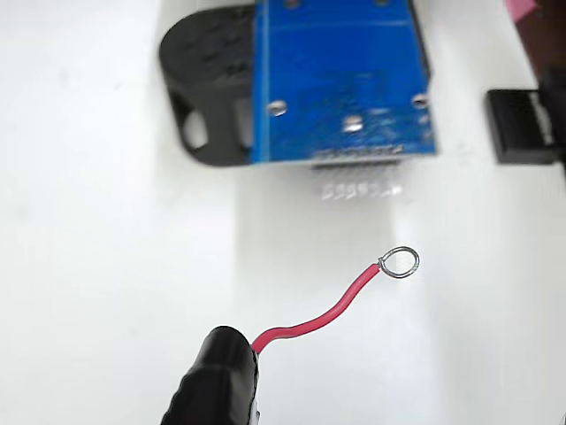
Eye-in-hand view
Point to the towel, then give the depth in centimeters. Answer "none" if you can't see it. none
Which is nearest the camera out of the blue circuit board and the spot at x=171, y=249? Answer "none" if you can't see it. the blue circuit board
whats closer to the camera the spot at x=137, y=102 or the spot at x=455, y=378 the spot at x=455, y=378
